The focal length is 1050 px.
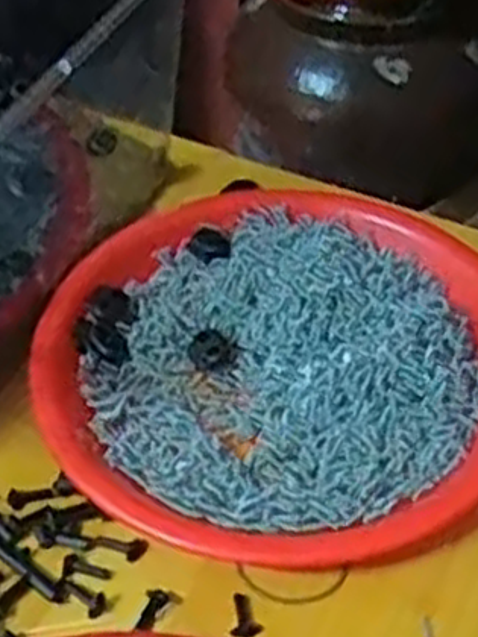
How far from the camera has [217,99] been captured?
47.85 inches

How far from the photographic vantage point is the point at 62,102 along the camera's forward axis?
0.62m

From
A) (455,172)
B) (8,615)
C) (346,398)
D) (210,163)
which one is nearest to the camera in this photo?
(8,615)

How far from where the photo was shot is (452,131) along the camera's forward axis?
126.9 centimetres

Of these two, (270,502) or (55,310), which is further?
(55,310)

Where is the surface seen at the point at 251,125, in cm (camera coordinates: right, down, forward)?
(1.4, -21.4, 118.3)

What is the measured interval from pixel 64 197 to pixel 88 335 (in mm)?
87

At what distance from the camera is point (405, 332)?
485 mm

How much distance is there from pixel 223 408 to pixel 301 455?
4.7 cm

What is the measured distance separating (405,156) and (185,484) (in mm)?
835

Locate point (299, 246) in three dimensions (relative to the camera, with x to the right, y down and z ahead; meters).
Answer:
(0.031, -0.036, 0.538)

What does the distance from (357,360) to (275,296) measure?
5.9cm

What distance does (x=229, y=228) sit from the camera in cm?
55.6

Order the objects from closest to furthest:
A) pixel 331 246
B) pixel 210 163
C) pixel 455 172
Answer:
pixel 331 246
pixel 210 163
pixel 455 172

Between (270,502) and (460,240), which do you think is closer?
(270,502)

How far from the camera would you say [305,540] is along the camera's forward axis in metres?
0.42

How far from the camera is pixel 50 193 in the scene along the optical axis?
549 mm

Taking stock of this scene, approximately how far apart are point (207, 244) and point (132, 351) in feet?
0.26

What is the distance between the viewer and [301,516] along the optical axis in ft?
1.44

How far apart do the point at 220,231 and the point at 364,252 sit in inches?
3.03

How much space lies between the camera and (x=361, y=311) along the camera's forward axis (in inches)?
20.02

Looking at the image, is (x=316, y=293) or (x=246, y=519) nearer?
(x=246, y=519)

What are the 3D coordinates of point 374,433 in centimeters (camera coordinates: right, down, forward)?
(6.0, 5.1, 46.3)
